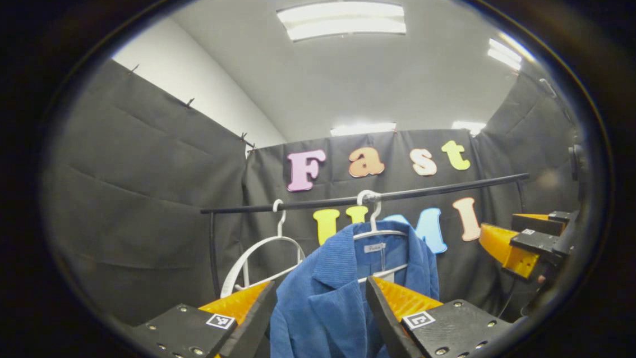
**Estimate the camera's range to point (307, 147).
A: 2.79 meters B: 1.31 meters C: 5.95 meters D: 0.62 meters**
B

**Estimate the camera's range to point (276, 194).
A: 0.55 meters B: 1.16 meters C: 2.45 meters D: 0.26 meters**
B

**Estimate the camera's range to point (396, 69).
A: 1.66 meters B: 0.40 meters C: 0.82 meters D: 3.37 meters**
A

**Estimate the camera's range to point (395, 266).
A: 0.63 meters B: 0.33 meters**
B

**Estimate the camera's range to point (272, 101).
A: 2.31 meters B: 4.75 meters C: 0.55 meters D: 1.13 meters**
A

**Estimate the camera's range to point (325, 289).
A: 0.50 meters B: 0.23 meters**
B

